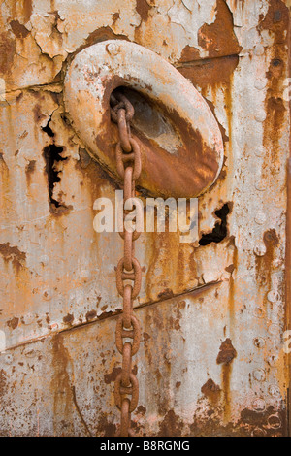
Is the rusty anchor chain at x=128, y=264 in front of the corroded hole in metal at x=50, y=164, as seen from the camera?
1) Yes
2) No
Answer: 1
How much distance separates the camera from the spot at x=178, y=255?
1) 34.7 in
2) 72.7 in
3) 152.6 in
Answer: 3
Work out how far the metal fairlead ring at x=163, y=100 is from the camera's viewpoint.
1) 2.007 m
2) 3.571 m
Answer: 2
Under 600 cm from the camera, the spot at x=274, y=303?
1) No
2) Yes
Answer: 2
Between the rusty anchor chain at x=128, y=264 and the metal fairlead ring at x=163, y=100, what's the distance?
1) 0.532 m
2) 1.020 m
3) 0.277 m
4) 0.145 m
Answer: 2
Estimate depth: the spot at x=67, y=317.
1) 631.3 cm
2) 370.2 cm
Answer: 2
